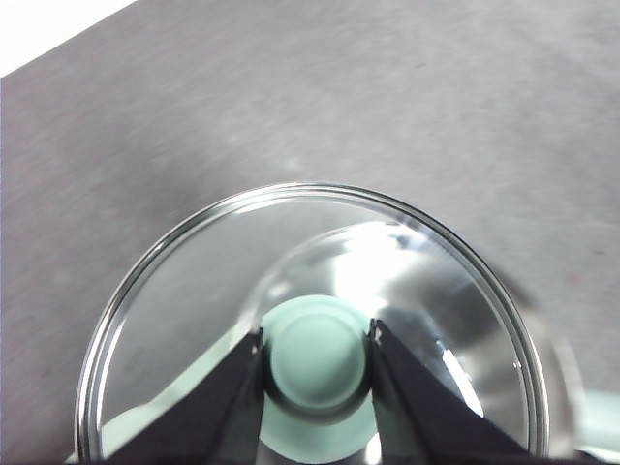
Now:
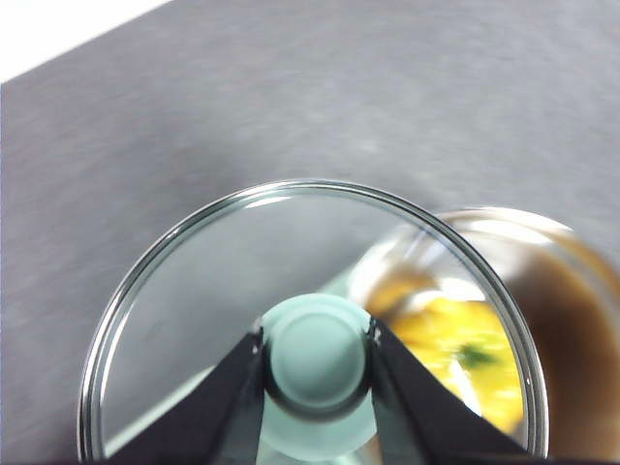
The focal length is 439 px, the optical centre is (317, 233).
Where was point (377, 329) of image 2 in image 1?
on the gripper
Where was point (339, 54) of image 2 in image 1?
[253, 74]
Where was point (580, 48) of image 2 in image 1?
[492, 49]
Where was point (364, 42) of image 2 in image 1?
[278, 60]
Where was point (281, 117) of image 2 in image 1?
[196, 144]
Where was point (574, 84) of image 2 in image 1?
[488, 85]
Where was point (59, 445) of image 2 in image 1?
out of view
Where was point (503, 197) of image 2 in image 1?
[427, 203]
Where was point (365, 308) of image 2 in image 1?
hidden
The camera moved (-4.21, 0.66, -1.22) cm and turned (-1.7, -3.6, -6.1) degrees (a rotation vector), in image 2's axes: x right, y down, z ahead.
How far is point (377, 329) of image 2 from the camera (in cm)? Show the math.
In image 1: it moves with the camera, so can't triangulate
Depth by eye ≈ 11.3 cm
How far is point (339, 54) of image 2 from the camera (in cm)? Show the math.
In image 1: (253, 74)
Lens distortion: small
Without the rotation = (253, 74) rotated by (1.7, 3.6, 6.1) degrees = (298, 56)
Disparity in x = 298 - 339 = -41 px
Pixels from centre = 298 - 317 = -19 px
Depth = (focal length × move right - pixels from centre × move ahead) / disparity = (439 × (-4.21) - (-19) × (-1.22)) / (-41) = (-1848.19 - 23.18) / (-41) = -1871.37 / (-41) = 45.6 cm
